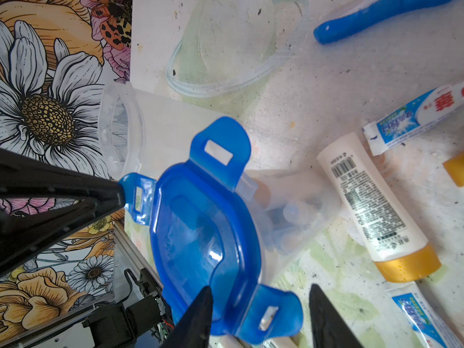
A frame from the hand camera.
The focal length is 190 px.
Input: Does the bottle at (401, 250) lie on the left-hand or right-hand side of the gripper?
Output: right
Input: How far off is the blue toothbrush from the hand's fingertips (inches)?
Output: 8.2
Input: The blue lid sideways from the fingers: how far (inches)? Count right as positive.
Output: -1.5
Input: Would the gripper still be short of the blue lid after advancing 2 in in the direction it points? Return a boolean.
Output: False
Input: How far up or down in the gripper frame must the TCP shift to be aligned with the blue lid (inches)? Use signs: + is down.
Output: -1.0
